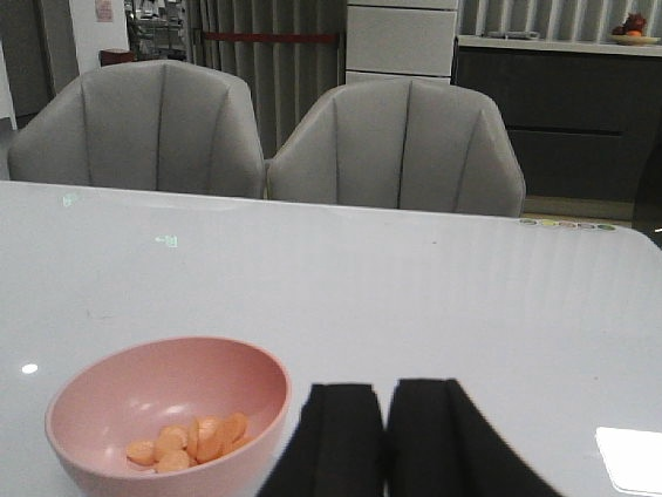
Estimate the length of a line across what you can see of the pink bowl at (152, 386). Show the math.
Real size ≈ 12.7 cm
Edges: (46, 426), (281, 426)
Apparent size = 281 - 46 = 235 px
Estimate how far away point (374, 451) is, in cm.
8.8
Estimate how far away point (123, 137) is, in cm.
115.7
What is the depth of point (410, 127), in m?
1.156
